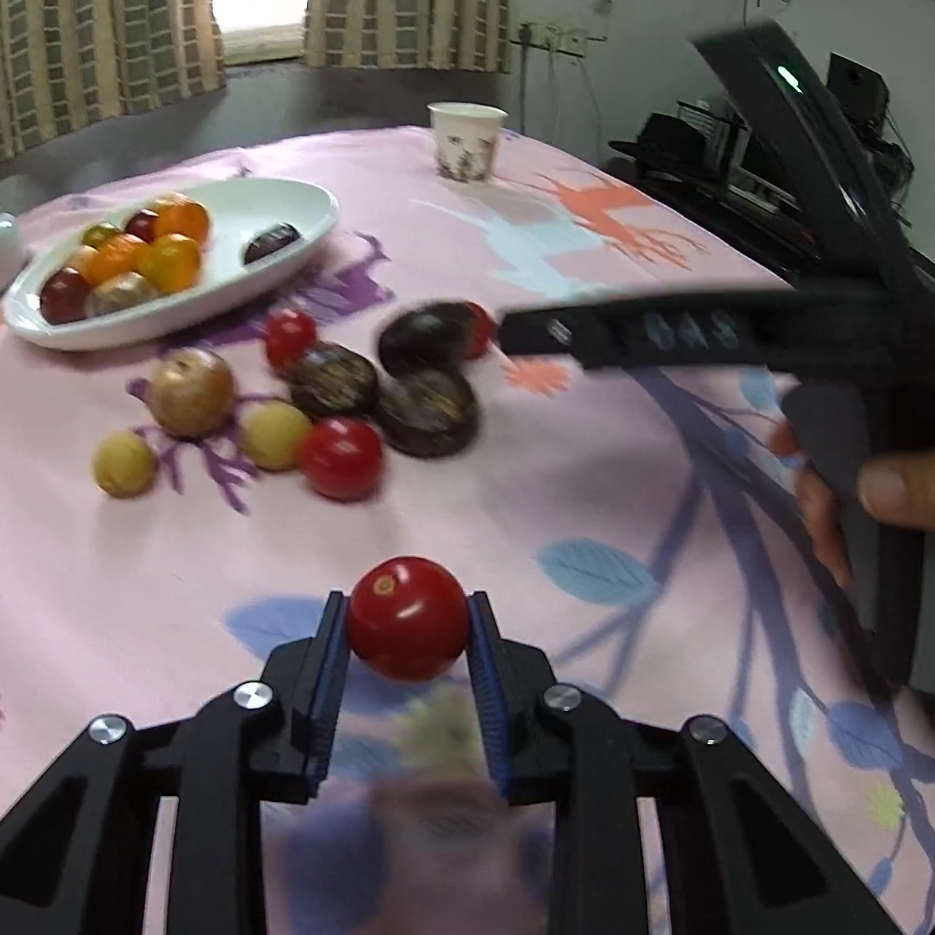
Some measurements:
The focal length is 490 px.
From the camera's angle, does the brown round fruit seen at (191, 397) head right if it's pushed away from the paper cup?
no
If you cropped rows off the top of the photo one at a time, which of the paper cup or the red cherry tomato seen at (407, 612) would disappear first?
the paper cup
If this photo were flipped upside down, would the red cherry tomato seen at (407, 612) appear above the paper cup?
yes
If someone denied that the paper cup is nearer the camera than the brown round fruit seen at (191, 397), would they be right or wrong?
right
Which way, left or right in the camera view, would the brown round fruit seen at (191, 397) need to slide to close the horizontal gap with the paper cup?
right
